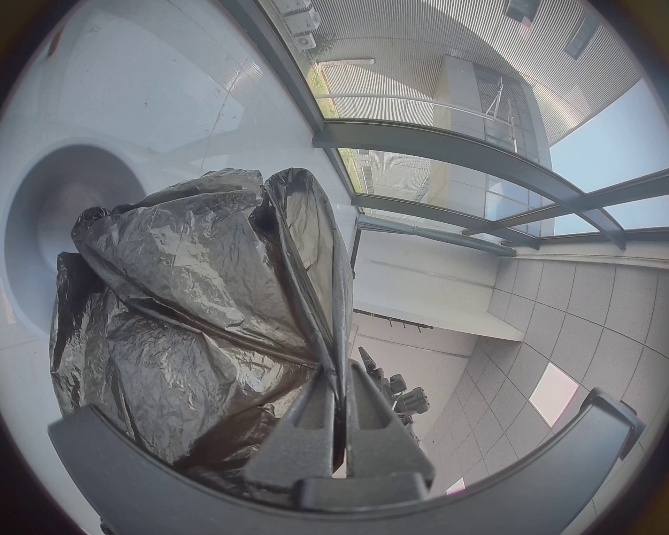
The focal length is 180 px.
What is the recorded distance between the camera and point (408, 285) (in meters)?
3.161

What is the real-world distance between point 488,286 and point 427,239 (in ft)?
5.332

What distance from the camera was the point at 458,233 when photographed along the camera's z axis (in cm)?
275.8

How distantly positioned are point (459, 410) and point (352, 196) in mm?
4963

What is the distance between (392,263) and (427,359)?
7.494ft

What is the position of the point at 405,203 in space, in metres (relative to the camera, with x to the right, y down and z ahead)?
(0.914, -0.839, 2.167)

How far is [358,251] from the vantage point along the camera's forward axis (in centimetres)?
331.9

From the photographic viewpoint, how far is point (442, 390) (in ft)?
11.256

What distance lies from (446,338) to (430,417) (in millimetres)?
2364

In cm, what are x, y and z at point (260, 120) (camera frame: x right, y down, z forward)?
(-30.2, -61.1, 58.8)

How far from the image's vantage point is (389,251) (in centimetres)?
320.3

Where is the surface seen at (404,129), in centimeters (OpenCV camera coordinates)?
(38.8, -76.8, 81.5)

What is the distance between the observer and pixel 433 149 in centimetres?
79.9

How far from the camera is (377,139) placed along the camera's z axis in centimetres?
85.9

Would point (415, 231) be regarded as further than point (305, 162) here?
Yes

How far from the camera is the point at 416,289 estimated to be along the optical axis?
10.276 feet

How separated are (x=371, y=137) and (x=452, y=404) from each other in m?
5.389

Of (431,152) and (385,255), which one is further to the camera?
(385,255)

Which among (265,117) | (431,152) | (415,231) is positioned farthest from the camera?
(415,231)

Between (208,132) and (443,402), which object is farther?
(443,402)

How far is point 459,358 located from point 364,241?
3.361 metres

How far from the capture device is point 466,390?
9.902 ft

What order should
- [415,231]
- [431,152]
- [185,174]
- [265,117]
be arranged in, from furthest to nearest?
[415,231] > [431,152] > [265,117] > [185,174]
